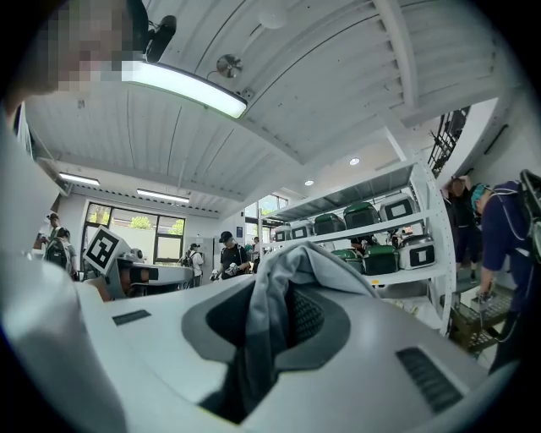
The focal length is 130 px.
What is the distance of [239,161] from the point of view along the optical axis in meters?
2.182

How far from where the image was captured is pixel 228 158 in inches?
81.55

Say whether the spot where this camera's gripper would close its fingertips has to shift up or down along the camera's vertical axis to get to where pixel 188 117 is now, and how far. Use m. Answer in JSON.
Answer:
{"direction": "up", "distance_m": 1.261}

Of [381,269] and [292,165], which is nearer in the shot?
[381,269]

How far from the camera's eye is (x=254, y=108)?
4.099 feet

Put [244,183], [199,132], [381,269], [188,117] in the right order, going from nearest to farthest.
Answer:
[381,269] < [188,117] < [199,132] < [244,183]

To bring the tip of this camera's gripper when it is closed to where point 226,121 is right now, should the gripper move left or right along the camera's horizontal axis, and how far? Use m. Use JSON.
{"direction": "left", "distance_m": 0.491}

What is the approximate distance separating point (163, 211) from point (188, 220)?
95.8cm

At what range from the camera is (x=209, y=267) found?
152.31 inches

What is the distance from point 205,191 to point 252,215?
3.038 meters

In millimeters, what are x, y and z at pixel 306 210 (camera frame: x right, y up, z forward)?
(491, 59, 1746)

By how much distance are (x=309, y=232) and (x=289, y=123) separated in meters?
1.448

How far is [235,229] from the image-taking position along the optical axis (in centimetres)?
519.1

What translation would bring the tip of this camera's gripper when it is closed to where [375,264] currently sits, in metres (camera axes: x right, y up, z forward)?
(0.881, -0.365, 0.747)

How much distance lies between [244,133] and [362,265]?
188.7cm

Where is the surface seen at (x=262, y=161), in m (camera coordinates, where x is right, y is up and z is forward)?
(-0.161, 0.962, 2.243)

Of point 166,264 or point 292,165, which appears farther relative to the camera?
point 166,264

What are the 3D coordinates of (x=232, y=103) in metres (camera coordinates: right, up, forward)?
(-0.341, 0.963, 0.879)

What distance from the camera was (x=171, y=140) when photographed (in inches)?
57.73

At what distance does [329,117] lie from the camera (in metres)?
1.364

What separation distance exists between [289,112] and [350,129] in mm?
945

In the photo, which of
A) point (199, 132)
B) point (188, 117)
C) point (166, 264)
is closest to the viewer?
point (188, 117)

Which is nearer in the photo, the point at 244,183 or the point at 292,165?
the point at 292,165

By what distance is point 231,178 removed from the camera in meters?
2.671

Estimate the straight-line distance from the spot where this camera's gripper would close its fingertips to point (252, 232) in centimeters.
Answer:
557.2

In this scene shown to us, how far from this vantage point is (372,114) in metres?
1.176

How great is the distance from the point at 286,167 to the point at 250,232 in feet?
12.272
